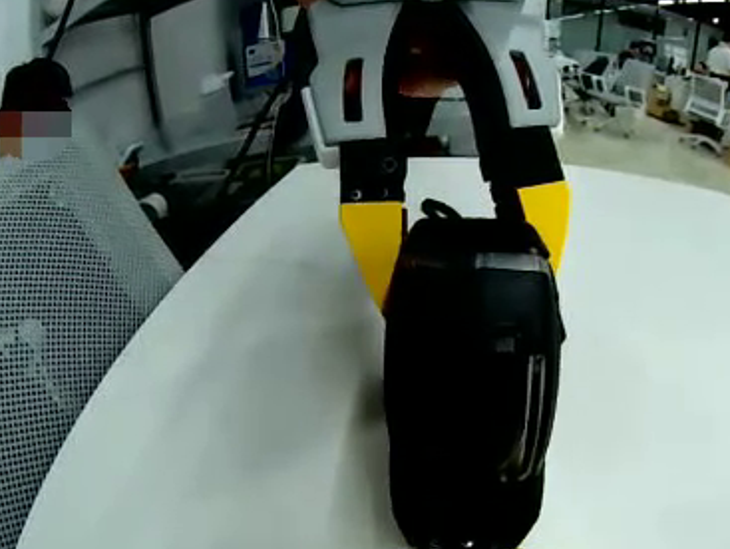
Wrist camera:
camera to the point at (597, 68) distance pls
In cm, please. Approximately 357.7 cm
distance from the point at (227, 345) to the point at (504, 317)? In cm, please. Approximately 18.1 cm
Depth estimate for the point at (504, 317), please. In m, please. Approximately 0.094 m
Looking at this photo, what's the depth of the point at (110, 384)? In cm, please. Approximately 21.7 cm
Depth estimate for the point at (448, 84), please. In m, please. Approximately 0.176 m
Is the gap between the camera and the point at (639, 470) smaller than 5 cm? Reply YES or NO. NO
